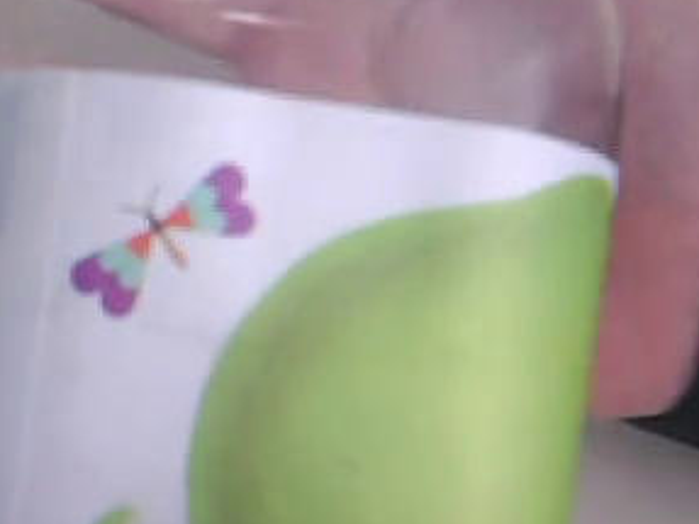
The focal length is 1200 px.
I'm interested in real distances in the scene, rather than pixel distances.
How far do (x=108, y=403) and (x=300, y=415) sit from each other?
0.54 inches

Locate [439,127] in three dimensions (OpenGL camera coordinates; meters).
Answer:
(0.006, 0.010, -0.089)

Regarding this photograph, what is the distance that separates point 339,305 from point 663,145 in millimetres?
134

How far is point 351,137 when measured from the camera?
0.09 meters

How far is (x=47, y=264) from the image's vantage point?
8.6cm

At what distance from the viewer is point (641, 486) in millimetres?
298

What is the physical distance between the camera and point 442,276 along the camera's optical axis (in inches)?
3.45

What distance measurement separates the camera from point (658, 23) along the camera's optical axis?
205mm

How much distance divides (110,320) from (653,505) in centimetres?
23.7

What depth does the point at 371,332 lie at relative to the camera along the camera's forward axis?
0.281 ft

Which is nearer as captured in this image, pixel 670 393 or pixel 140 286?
pixel 140 286

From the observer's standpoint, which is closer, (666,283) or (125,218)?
(125,218)

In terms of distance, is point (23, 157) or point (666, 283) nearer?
point (23, 157)

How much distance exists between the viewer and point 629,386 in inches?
8.67

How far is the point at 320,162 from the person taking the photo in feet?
0.28

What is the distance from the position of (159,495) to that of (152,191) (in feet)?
0.07

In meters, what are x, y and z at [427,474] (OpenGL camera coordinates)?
(0.006, -0.015, -0.087)

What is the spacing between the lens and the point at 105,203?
8.5 cm

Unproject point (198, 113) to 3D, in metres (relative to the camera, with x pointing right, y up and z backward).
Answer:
(-0.011, 0.011, -0.085)
